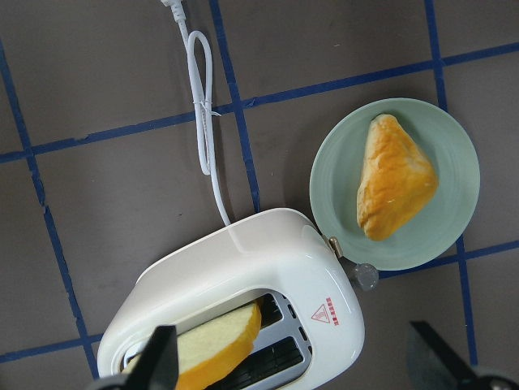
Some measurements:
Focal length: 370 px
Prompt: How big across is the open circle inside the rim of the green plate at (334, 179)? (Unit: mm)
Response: 190 millimetres

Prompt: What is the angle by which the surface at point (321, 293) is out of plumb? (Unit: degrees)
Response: 84°

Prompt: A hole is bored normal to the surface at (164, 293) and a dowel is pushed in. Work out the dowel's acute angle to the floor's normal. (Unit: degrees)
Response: 88°

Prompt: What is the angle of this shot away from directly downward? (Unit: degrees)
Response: 10°

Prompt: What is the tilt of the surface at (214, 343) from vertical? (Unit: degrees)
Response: 5°

